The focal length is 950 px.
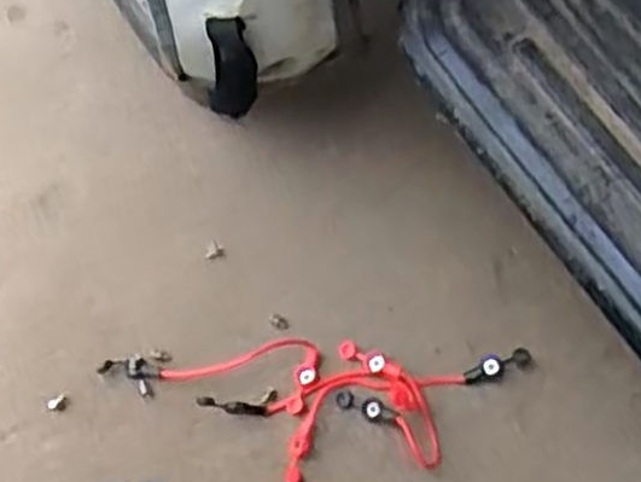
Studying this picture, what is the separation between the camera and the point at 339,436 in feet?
2.31

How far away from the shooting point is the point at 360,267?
0.77 meters

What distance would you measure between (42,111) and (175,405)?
31.8cm

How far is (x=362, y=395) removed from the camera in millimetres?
712

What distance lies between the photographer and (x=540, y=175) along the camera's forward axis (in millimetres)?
527

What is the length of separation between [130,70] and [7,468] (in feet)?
1.19

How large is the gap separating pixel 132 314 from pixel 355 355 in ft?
0.61

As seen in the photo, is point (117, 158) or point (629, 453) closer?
point (629, 453)

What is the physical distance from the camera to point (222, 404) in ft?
2.32

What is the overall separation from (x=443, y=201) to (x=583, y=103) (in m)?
0.26

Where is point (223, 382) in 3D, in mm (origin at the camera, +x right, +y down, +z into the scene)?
(-73, 107, 721)

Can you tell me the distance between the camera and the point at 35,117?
878mm

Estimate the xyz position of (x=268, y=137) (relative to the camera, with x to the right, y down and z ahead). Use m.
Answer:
(-0.045, -0.090, 0.832)

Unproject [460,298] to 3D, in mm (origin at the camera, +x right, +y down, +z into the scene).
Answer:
(111, 46, 744)

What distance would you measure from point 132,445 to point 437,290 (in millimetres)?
265

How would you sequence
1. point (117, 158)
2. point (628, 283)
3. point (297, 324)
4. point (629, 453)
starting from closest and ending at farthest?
point (628, 283) → point (629, 453) → point (297, 324) → point (117, 158)

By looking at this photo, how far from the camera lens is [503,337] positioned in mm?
721

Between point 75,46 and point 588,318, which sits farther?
point 75,46

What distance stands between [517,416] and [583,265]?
22.6cm

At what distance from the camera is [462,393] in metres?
0.70

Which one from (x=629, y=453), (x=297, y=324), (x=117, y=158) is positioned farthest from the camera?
(x=117, y=158)

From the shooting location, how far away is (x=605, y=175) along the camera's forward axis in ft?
1.69

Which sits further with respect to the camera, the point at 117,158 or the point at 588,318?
the point at 117,158
